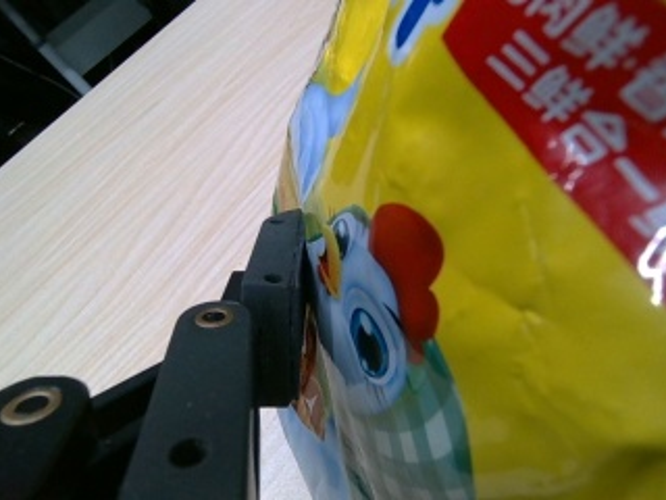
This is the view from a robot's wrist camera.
So how far away from us is the spot at (365, 421) in this picture?
8.0 cm
Looking at this photo, is the spot at (460, 434) or the spot at (5, 71) farther from where the picture was taken?
the spot at (5, 71)
Along the viewing direction, how far away is the spot at (444, 328)?
6.1 cm
